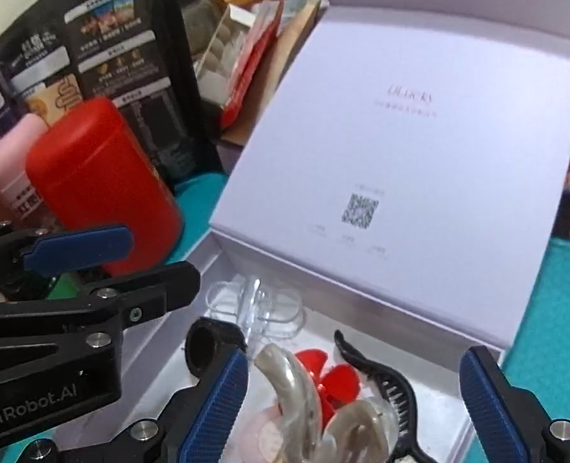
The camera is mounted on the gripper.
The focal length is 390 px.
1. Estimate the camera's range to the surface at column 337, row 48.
28.7cm
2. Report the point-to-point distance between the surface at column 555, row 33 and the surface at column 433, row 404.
27.2cm
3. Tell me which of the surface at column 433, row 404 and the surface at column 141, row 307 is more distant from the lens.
the surface at column 433, row 404
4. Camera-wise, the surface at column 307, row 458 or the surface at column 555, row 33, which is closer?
the surface at column 307, row 458
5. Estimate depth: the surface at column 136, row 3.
29.2cm
